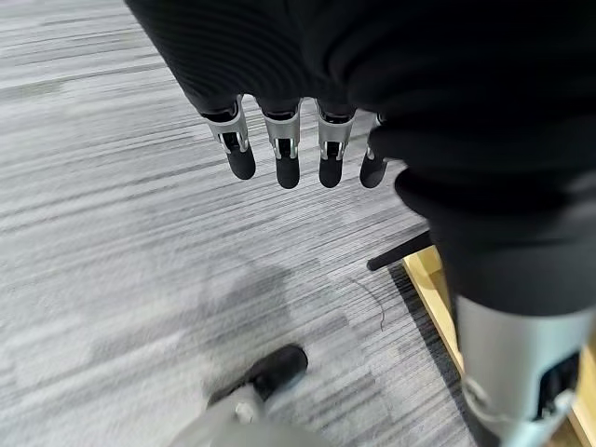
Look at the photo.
**For this photo, is point <193, 404> or point <240, 225> closer to the camera?**
Point <193, 404>.

**camera to point <412, 264> distance pls
Report lengths in cm.**
56.2 cm.

**Can you see whether point <251, 290> or point <345, 213> is farther from the camera?**
Point <345, 213>.

